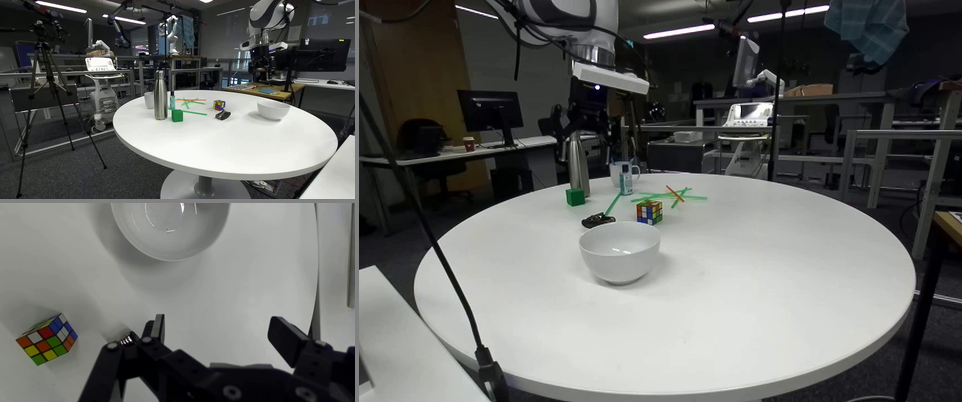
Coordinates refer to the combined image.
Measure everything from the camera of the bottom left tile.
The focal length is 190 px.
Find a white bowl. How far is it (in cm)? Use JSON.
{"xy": [172, 233], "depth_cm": 31.4}
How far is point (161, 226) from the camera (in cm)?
30.8
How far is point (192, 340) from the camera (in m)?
0.40
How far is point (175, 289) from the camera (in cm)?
36.2
